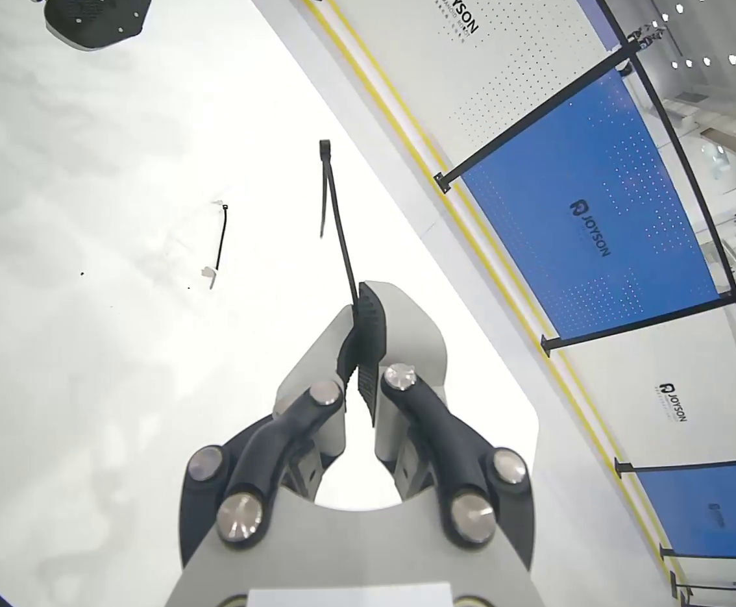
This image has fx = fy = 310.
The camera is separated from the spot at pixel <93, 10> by 12.9 centimeters.
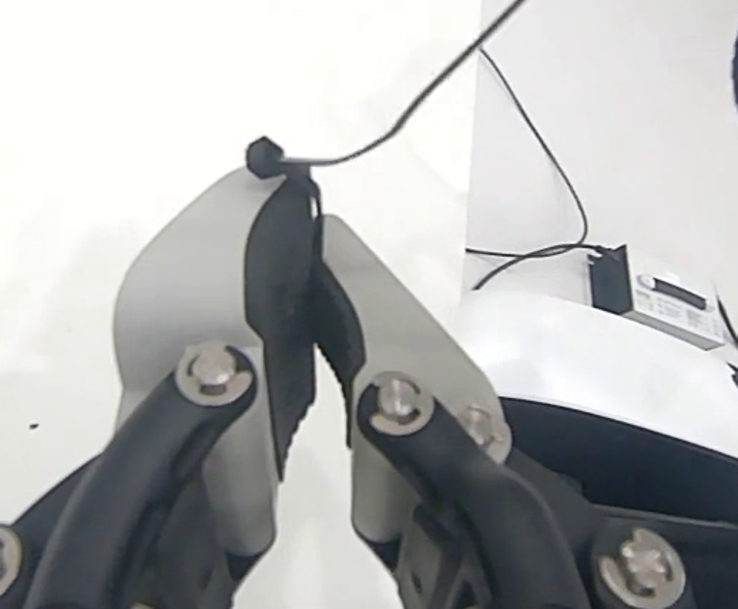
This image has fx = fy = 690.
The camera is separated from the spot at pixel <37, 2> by 25.5 centimeters.
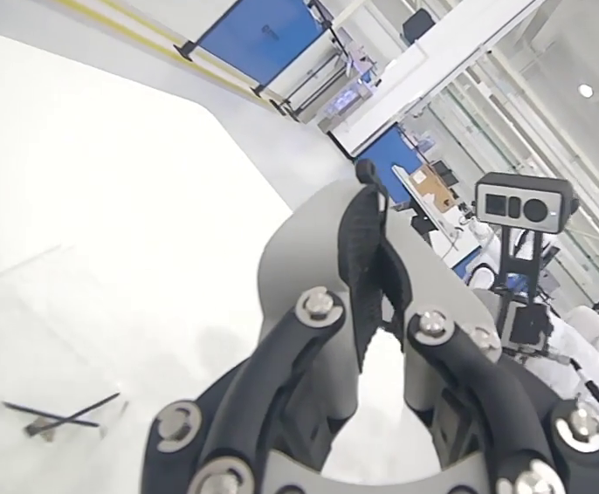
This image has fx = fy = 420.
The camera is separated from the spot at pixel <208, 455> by 6.8 centimeters.
